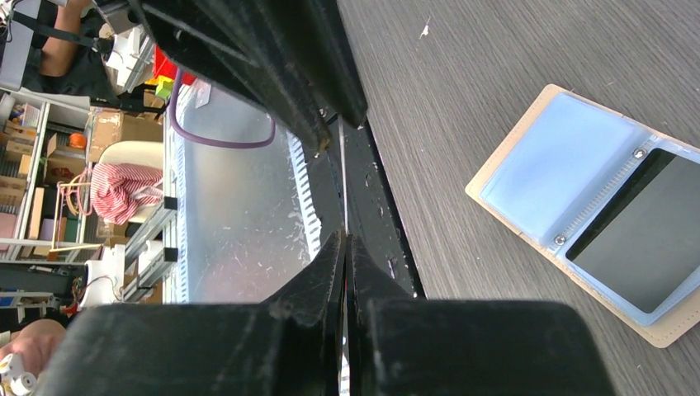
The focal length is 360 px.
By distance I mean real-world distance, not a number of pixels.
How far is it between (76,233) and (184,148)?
3.433m

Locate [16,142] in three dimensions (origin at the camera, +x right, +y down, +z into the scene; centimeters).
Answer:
(-313.0, -53.2, 329.4)

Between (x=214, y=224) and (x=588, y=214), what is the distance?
55.7cm

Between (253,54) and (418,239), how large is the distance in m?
0.249

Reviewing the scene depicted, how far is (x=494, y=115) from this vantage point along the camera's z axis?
0.979 ft

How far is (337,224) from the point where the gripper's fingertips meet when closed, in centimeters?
25.5

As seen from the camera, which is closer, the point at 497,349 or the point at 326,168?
the point at 497,349

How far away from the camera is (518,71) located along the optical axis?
0.291m

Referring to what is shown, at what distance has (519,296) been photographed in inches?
10.26

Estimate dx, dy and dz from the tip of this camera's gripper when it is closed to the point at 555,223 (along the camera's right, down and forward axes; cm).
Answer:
(14.5, 0.0, 9.7)

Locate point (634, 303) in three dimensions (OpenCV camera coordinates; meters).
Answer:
(0.168, 0.062, 0.210)

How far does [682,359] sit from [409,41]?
33.9 cm

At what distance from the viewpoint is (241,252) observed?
541mm

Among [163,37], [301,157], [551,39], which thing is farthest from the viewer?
[301,157]

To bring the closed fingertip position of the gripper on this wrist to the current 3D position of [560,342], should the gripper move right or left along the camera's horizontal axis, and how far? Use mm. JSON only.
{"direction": "right", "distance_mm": 22}

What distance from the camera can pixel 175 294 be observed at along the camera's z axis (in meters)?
0.692

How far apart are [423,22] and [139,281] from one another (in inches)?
29.79

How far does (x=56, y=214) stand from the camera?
10.687 feet

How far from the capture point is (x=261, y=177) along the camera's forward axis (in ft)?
1.760

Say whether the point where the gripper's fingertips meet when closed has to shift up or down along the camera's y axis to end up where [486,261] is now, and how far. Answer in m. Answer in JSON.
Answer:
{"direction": "down", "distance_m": 0.033}

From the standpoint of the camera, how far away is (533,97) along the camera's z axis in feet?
0.914

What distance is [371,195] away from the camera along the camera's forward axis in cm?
38.0

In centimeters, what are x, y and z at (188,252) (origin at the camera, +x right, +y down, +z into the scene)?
(-31.2, 10.1, 67.9)

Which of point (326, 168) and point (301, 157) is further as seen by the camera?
point (301, 157)

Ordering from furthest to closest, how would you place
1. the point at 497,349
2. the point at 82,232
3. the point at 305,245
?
the point at 82,232, the point at 305,245, the point at 497,349

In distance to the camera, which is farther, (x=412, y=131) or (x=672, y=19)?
(x=412, y=131)

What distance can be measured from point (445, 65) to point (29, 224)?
412.6cm
